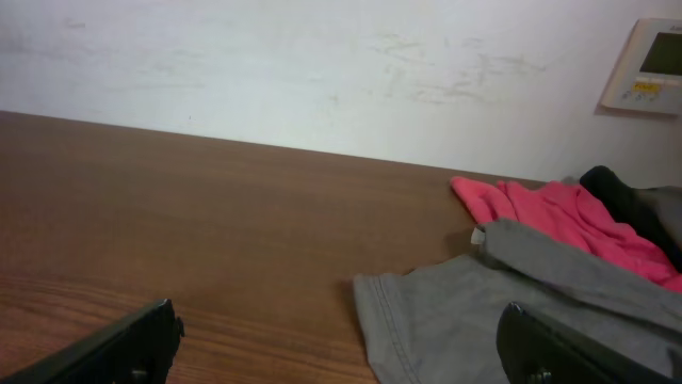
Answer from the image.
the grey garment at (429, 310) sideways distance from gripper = 0.084 m right
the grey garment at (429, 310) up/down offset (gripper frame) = 0.162 m down
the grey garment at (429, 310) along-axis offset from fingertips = 0.174 m
